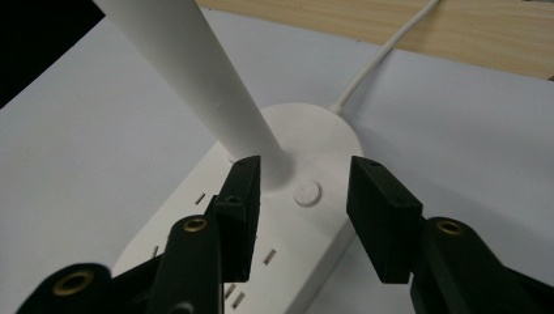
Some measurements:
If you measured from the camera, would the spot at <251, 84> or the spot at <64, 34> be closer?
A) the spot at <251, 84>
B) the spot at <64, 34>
A

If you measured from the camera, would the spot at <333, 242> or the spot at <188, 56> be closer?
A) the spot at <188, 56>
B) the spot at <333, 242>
A

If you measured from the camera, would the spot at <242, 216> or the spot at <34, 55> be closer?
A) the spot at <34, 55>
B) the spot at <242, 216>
B

